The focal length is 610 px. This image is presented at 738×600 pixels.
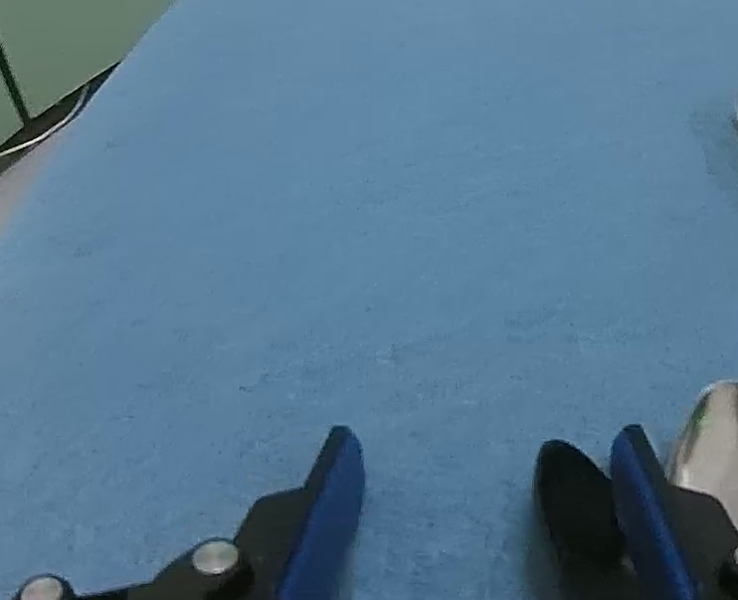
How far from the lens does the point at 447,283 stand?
0.16m

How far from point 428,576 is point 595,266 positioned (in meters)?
0.09

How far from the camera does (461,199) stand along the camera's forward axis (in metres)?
0.18

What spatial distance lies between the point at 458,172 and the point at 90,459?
13.5 cm

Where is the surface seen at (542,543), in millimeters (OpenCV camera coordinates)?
(33, 50, 113)

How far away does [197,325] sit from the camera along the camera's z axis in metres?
0.16

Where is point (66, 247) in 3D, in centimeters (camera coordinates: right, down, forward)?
(-10.3, -1.7, 18.7)

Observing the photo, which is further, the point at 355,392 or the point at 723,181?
the point at 723,181

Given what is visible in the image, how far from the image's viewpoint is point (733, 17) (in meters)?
0.26

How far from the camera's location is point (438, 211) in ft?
0.58

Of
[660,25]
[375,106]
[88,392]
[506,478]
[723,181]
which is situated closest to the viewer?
[506,478]

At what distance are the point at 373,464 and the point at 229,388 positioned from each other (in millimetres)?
41

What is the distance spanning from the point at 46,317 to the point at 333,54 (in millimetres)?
155

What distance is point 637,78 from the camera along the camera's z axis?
0.22 metres

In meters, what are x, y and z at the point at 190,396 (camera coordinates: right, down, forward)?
(-0.045, 0.023, 0.146)

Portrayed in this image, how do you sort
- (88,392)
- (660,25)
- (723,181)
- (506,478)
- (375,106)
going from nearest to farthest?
(506,478)
(88,392)
(723,181)
(375,106)
(660,25)

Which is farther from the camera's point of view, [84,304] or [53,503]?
[84,304]

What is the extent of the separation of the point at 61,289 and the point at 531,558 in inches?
6.04

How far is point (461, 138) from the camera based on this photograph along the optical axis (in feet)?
0.65

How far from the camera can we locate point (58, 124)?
47.73 inches

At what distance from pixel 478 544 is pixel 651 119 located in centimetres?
16.3

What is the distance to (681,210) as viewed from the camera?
0.17 meters

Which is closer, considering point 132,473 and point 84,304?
point 132,473
